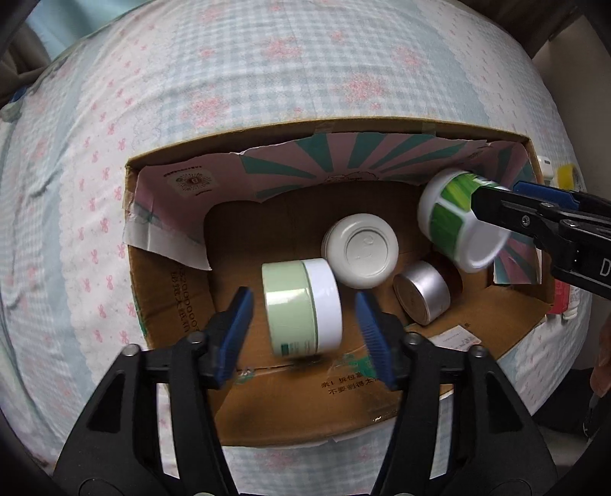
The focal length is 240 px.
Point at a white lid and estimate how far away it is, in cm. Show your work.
Pixel: (325, 295)
Endpoints: (314, 306), (340, 301)
Apparent span = √((340 - 314)² + (306 - 301)²) = 26 px
Actual span ≈ 1.6 cm
Distance from the camera = focal length × actual span / apparent span = 240 × 1.6 / 26 = 14.8 cm
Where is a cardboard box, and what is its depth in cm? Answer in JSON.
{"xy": [296, 401], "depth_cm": 12.6}
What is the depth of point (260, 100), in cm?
20.4
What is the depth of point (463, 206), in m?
0.123
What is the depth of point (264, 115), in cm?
20.3
